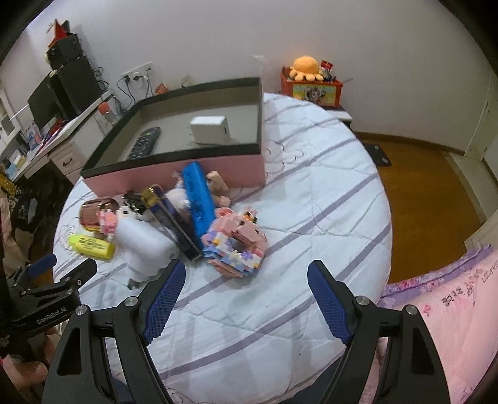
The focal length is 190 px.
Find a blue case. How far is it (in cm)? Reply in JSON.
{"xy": [199, 199], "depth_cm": 18.0}
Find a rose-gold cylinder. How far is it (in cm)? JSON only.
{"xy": [93, 214], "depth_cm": 18.3}
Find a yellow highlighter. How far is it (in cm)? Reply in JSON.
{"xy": [92, 245], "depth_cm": 18.8}
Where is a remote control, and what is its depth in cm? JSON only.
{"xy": [145, 143], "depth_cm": 28.4}
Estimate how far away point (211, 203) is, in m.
0.18
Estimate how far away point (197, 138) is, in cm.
26.8
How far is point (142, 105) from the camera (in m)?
0.34
